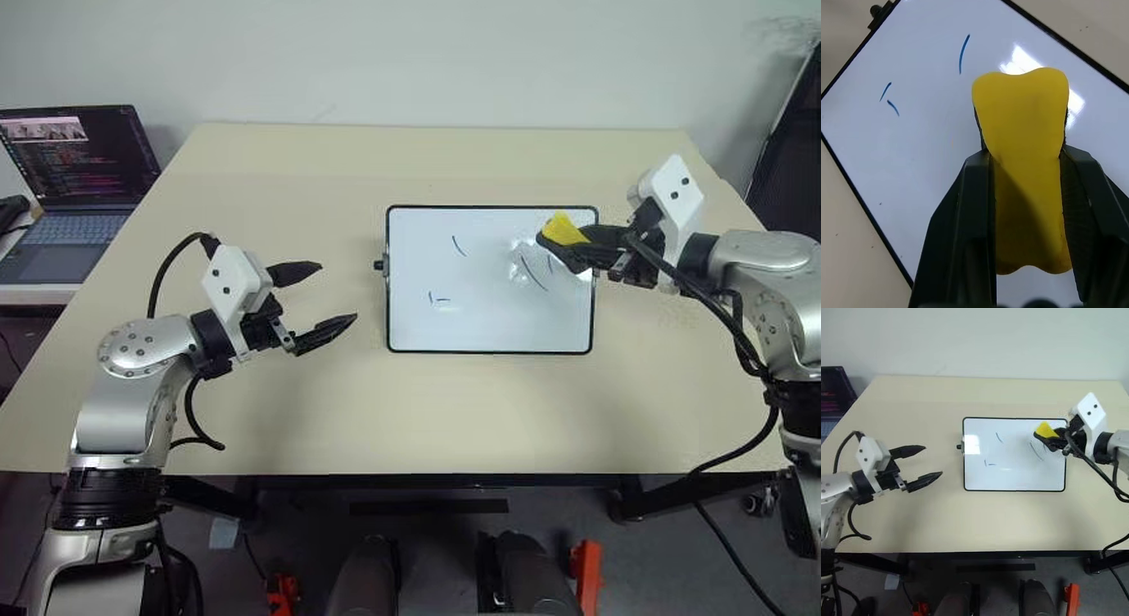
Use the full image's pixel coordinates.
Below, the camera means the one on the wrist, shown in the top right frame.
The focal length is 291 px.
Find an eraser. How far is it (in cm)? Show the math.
Location: (1022, 168)
Endpoints: (1019, 74), (1023, 265)
Size in pixels = sqrt((1023 - 1019)^2 + (265 - 74)^2) = 191 px
Real size ≈ 6.3 cm
Depth = focal length * real size / size in pixels = 291 * 6.3 / 191 = 9.6 cm
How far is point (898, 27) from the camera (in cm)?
25.7
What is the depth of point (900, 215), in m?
0.229
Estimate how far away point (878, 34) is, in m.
0.264
